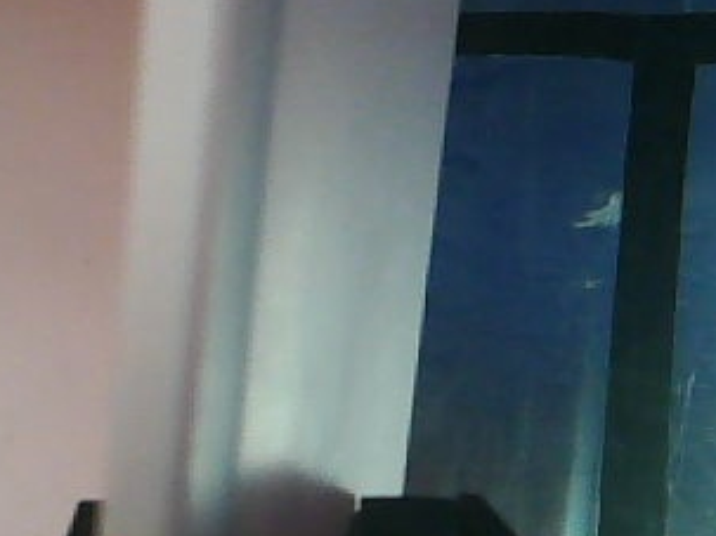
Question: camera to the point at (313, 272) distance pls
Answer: 107 mm

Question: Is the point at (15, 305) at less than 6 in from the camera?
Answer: no

